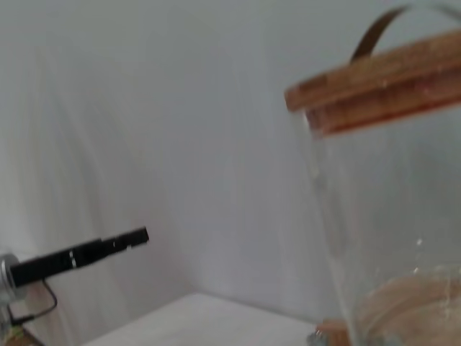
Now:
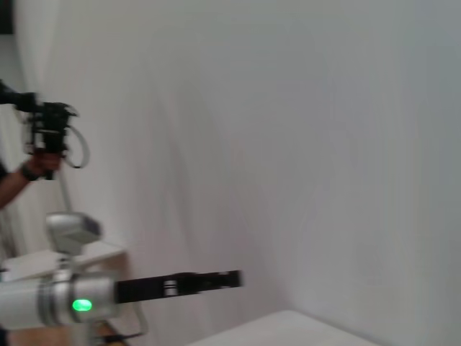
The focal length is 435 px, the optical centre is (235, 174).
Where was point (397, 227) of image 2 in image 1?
[282, 205]
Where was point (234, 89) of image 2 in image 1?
[129, 85]
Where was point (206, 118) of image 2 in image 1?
[106, 116]
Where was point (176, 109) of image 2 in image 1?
[75, 109]
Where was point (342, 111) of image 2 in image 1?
[226, 102]
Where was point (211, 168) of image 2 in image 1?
[116, 166]
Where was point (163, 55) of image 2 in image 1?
[57, 55]
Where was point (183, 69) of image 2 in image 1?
[77, 68]
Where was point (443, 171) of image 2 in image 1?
[312, 151]
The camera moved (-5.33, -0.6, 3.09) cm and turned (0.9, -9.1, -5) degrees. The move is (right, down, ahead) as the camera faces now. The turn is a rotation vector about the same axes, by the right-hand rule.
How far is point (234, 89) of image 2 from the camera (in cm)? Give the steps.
In image 1: (129, 85)
Lens distortion: small
With the camera's turn undone = (129, 85) rotated by (-0.9, 9.1, 5) degrees = (208, 88)
Disparity in x = 208 - 234 = -26 px
Pixels from centre = 208 - 235 = -27 px
Depth = (focal length * move right - pixels from centre * move ahead) / disparity = (435 * (-5.33) - (-27) * 3.09) / (-26) = (-2318.55 - (-83.43)) / (-26) = -2235.12 / (-26) = 86.0 cm
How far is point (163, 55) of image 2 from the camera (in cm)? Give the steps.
In image 1: (57, 55)
Lens distortion: small
With the camera's turn undone = (57, 55) rotated by (-0.9, 9.1, 5) degrees = (144, 56)
Disparity in x = 144 - 163 = -19 px
Pixels from centre = 144 - 235 = -91 px
Depth = (focal length * move right - pixels from centre * move ahead) / disparity = (435 * (-5.33) - (-91) * 3.09) / (-19) = (-2318.55 - (-281.19)) / (-19) = -2037.36 / (-19) = 107.2 cm
